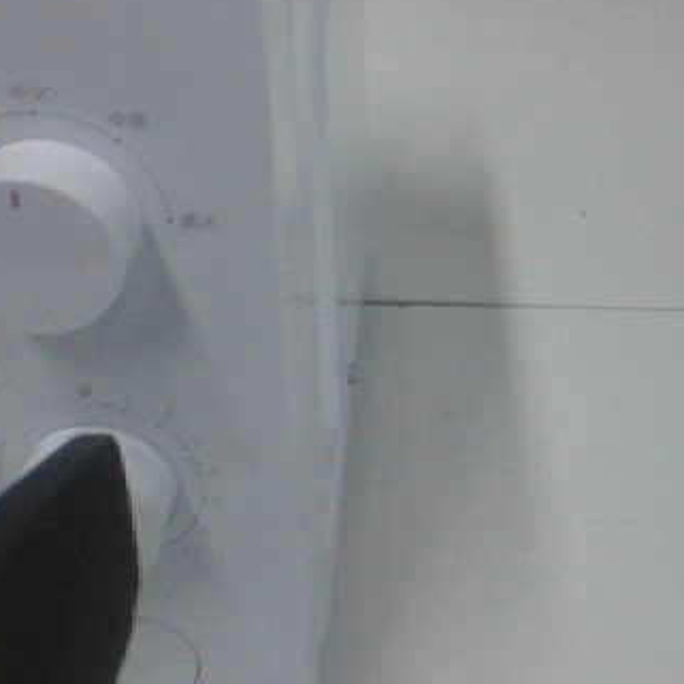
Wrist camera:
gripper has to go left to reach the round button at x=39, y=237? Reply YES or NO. YES.
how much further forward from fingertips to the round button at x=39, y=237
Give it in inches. Something like 3.6 inches.
